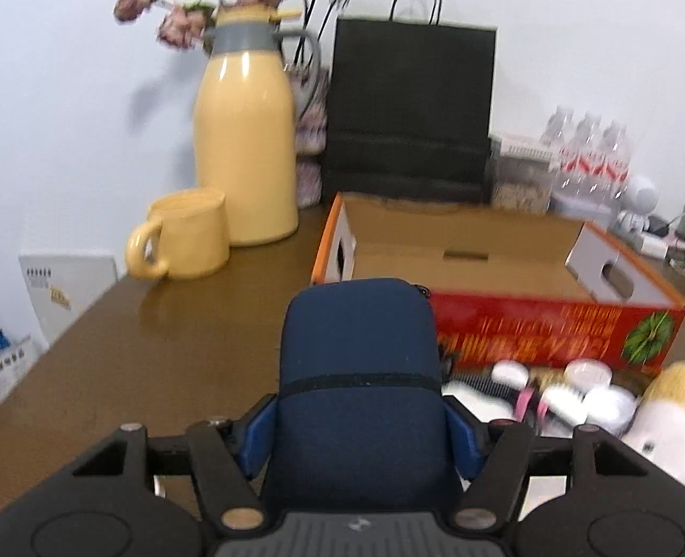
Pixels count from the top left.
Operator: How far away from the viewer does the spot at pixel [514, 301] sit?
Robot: Roughly 26 cm.
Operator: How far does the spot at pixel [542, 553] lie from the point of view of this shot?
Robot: 4 cm from the camera.
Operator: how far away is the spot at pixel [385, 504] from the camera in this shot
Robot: That's 10 cm.
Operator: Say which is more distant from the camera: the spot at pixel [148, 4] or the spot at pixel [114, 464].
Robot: That would be the spot at pixel [148, 4].
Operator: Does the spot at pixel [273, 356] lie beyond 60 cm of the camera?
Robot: No.
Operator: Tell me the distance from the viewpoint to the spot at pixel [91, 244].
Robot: Estimated at 88 cm.
